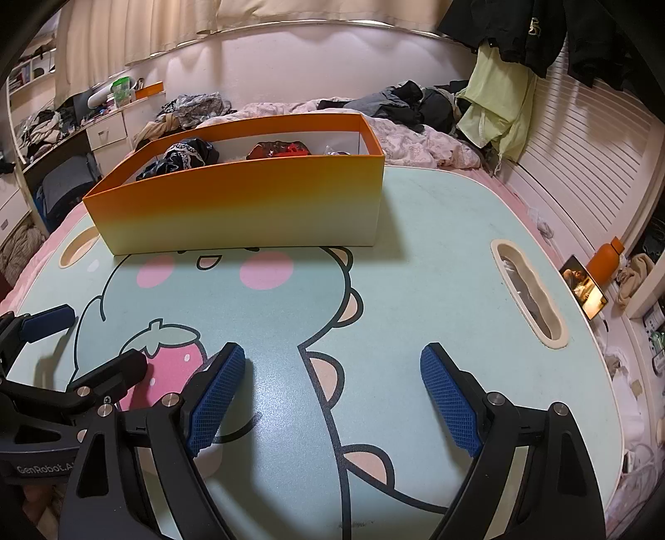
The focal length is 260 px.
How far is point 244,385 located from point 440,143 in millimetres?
940

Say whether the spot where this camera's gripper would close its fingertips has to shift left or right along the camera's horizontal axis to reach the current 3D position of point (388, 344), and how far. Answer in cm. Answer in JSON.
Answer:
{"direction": "right", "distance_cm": 2.8}

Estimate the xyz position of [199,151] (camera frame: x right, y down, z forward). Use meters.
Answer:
(-0.121, -0.117, 0.191)

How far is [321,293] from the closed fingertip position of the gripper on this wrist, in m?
0.032

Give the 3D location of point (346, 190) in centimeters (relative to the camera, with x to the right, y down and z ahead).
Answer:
(0.9, -4.9, 13.6)

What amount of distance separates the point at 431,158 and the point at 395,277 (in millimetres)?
572

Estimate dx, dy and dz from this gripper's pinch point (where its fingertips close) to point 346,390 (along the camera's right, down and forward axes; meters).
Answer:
(0.006, 0.013, -0.023)

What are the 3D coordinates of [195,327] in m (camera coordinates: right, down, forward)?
(-0.076, 0.027, 0.127)

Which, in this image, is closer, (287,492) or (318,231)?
(287,492)

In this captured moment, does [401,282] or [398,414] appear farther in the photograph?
[401,282]

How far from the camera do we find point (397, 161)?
0.538m

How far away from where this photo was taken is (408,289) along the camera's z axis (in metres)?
0.146

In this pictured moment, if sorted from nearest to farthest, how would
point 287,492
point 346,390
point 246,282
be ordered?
1. point 287,492
2. point 346,390
3. point 246,282

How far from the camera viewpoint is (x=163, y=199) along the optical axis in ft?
0.435

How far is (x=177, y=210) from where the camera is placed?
0.140m

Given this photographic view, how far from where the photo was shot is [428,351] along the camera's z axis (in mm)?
102

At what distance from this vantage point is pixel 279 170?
0.409 ft

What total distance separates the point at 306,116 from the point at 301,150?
0.037 m

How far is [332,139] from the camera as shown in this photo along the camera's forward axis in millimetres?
213

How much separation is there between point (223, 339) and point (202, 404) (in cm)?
5.9

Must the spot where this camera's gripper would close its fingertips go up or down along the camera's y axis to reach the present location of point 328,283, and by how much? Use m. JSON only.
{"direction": "up", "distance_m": 0.034}

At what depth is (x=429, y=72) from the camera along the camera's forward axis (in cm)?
87.4

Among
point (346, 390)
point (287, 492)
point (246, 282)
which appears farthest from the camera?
point (246, 282)

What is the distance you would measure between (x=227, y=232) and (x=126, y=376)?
10.9 cm

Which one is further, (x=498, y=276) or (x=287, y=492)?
(x=498, y=276)

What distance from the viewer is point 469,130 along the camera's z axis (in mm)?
795
